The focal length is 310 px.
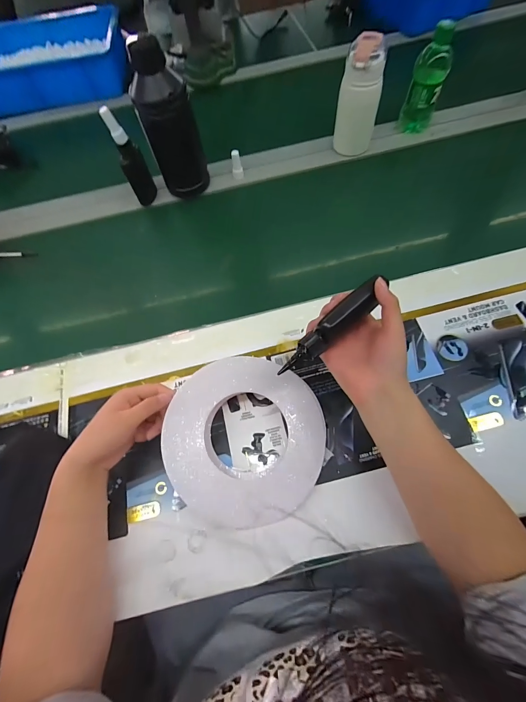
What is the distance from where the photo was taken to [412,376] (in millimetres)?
428

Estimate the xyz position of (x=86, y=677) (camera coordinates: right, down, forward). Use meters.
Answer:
(-0.175, 0.323, 0.304)

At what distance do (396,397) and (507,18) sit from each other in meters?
1.177

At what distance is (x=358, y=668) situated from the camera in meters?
0.262

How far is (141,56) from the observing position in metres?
0.439

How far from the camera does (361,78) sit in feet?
1.694

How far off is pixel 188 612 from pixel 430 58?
98.2cm

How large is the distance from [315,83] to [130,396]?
1056 mm

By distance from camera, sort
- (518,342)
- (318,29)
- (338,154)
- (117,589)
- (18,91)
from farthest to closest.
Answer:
(318,29) → (18,91) → (338,154) → (518,342) → (117,589)

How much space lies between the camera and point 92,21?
83.1 centimetres

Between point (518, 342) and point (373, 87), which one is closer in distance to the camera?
point (518, 342)

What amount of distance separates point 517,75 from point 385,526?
121.3 cm

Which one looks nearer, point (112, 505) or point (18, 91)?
point (112, 505)

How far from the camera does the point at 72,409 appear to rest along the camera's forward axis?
0.442 m

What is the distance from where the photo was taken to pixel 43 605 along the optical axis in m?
0.303

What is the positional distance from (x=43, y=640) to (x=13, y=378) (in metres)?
0.341

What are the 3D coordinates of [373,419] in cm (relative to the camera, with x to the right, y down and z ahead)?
(11.5, 7.2, 32.0)

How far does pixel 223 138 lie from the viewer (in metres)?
1.087

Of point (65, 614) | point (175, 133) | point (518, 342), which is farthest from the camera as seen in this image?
point (175, 133)

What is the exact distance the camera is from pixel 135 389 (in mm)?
366

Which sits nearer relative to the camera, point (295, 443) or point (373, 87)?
point (295, 443)

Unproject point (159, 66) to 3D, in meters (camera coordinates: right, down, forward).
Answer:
(-0.150, -0.414, 0.447)

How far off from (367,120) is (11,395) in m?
0.775
